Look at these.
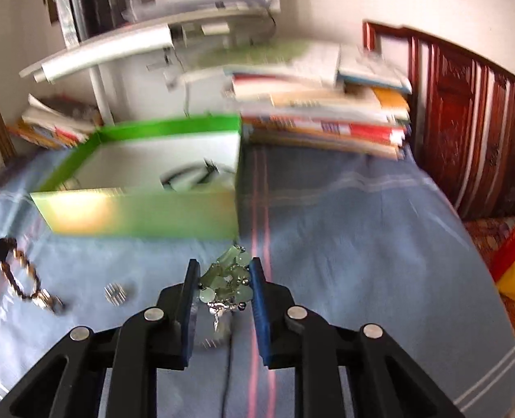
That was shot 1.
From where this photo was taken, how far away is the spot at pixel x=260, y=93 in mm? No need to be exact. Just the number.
346
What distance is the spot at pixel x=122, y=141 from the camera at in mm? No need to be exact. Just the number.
398
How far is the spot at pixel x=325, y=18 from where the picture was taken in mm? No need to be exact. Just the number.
455
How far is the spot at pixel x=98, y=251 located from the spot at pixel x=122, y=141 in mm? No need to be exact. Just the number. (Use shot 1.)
230
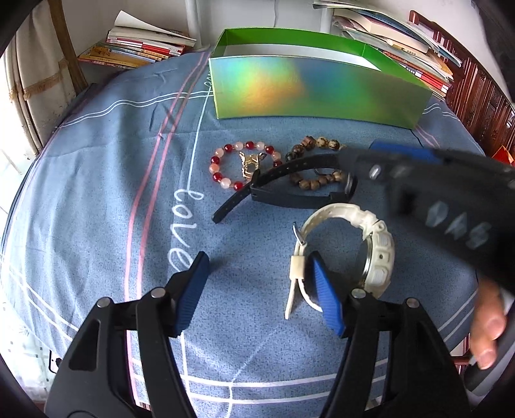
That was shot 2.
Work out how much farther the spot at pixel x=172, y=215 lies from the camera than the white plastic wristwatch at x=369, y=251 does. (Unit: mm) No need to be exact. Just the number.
45
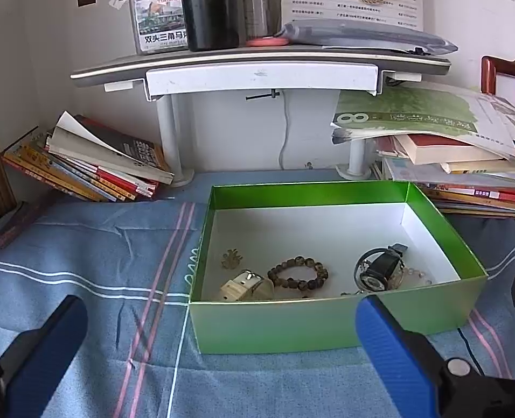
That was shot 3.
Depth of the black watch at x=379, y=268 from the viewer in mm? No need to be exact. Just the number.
330
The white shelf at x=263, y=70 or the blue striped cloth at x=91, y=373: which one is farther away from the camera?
white shelf
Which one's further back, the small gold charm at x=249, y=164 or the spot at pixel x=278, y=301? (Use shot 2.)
small gold charm at x=249, y=164
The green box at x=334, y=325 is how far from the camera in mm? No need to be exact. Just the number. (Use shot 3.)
264
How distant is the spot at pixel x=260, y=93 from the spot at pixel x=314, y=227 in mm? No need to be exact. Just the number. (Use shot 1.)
211
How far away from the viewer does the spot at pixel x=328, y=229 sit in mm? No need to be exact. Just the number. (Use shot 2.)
136
